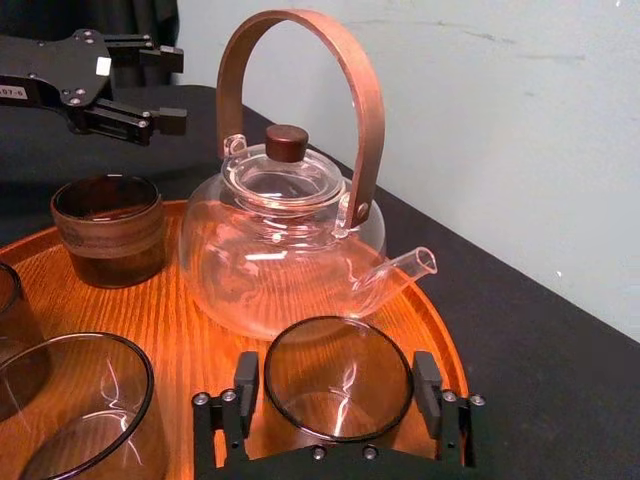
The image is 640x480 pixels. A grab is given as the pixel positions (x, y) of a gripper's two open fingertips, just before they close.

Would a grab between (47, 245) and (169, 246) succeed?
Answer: Yes

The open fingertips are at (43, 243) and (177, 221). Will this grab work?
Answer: Yes

